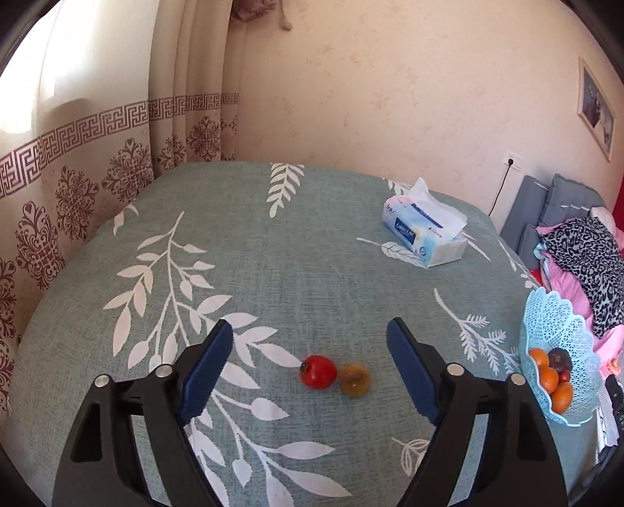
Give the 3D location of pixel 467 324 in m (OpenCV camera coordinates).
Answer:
(0.194, 0.082, 0.239)

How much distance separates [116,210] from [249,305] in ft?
1.263

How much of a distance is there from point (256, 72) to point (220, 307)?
3.315 feet

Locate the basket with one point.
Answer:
(554, 312)

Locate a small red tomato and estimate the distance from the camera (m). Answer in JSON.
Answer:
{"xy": [318, 371], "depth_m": 0.167}

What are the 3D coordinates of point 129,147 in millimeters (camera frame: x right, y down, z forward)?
(-343, -210, 326)

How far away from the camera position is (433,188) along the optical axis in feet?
3.660

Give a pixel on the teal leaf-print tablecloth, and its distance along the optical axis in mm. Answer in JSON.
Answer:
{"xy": [273, 254], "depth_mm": 289}

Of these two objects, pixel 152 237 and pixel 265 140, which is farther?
pixel 265 140

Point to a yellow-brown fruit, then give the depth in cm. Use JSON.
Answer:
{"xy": [354, 380], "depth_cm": 16.5}

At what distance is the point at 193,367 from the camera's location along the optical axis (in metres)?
0.070

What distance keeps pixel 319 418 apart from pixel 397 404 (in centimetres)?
7.0

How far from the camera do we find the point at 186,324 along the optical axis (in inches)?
7.78

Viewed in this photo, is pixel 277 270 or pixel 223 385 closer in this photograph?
pixel 223 385

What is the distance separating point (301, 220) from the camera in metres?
0.356

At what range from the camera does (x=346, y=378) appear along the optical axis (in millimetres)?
168

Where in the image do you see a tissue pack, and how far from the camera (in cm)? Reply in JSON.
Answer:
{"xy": [425, 234], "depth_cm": 30.2}

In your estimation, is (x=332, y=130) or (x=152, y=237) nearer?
(x=152, y=237)

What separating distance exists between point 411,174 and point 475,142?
43.4 centimetres

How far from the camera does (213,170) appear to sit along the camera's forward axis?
421 mm

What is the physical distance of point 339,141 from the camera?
985 mm

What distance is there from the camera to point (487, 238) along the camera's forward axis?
417 millimetres
